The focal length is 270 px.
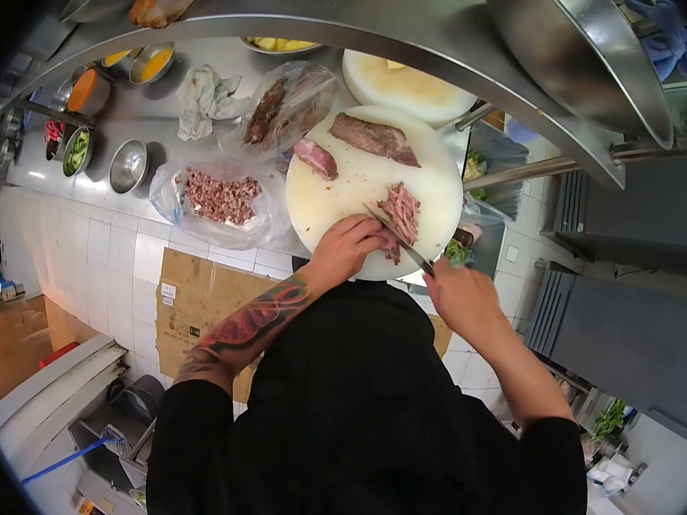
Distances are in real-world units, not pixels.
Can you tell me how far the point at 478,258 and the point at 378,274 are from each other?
0.655m

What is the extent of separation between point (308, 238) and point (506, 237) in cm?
146.9

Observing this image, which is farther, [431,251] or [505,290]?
[505,290]

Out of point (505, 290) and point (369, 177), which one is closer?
point (369, 177)

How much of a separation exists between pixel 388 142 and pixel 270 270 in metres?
1.096

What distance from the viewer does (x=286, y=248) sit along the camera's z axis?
60.4 cm

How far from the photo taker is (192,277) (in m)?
1.367

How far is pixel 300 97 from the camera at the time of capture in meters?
0.516

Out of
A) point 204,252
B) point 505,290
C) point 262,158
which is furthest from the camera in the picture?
point 505,290

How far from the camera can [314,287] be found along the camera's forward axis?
0.463m

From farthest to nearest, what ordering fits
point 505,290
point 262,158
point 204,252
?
point 505,290
point 204,252
point 262,158

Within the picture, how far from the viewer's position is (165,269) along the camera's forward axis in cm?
133.5

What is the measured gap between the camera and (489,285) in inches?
13.06

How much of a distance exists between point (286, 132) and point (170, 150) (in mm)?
375

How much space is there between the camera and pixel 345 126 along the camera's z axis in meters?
0.453

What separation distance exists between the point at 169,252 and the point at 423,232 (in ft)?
4.757

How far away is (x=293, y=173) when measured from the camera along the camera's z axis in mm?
499

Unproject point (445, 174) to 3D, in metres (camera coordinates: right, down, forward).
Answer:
(0.211, -0.176, 0.507)

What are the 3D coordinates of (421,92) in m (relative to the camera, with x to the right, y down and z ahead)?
(0.179, -0.401, 0.531)

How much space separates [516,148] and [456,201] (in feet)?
2.241

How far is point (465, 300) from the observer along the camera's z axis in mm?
313

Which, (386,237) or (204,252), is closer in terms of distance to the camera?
(386,237)

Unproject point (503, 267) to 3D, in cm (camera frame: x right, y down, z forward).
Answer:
(104.8, 5.9, 151.5)
